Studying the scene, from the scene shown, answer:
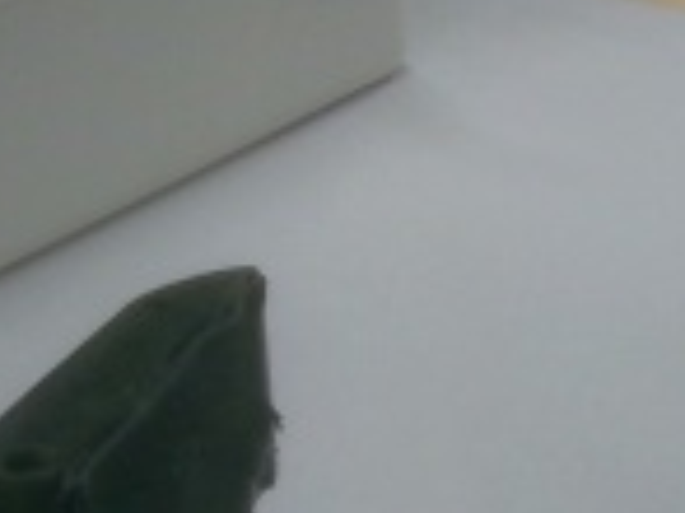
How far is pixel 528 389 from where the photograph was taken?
0.282 metres

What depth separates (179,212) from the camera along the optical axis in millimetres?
396

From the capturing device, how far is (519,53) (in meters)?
0.456

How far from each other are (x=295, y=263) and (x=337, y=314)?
3.4 cm

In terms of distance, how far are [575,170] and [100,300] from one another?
0.562 ft

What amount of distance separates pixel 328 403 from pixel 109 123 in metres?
0.144

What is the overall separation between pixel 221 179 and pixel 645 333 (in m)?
0.187

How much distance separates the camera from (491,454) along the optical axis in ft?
0.873

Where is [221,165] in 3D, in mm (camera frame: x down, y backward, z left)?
(-36, -419, 45)

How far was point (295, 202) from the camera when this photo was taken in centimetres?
38.5

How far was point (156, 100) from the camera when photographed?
388 mm

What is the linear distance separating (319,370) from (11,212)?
0.131m

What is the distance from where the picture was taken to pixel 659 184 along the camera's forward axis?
353 millimetres

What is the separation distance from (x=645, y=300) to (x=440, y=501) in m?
0.095

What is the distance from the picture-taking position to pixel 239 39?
1.308 ft

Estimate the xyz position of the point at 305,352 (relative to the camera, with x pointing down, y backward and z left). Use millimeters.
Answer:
(29, -315, 10)

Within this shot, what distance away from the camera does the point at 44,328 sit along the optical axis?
352 millimetres

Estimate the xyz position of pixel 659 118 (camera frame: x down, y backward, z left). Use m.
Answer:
(-0.055, -0.389, -0.126)
